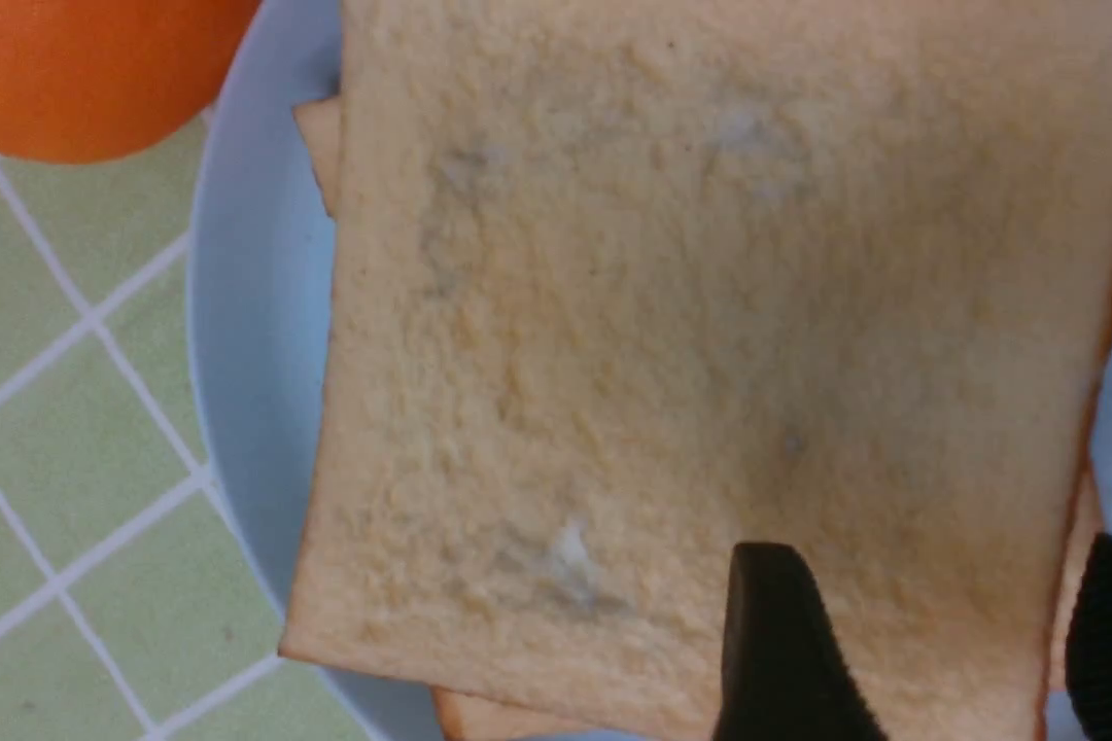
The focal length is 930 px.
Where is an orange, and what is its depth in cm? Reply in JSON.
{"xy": [67, 62], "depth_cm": 15.0}
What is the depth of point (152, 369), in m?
0.196
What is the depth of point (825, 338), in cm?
12.8
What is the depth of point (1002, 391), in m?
0.123
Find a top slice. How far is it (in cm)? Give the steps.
Position in the image: (634, 308)
Edge pixels: (327, 370), (1101, 370)
Apparent size = 1101 - 327 = 774 px
Physical size ≈ 10.9 cm
Distance from the camera = focal length × physical size / apparent size = 930 × 10.9 / 774 = 13.1 cm
